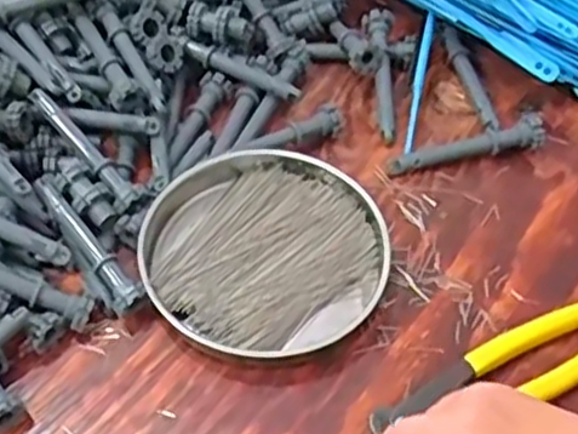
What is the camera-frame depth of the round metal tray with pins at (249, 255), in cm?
44.9
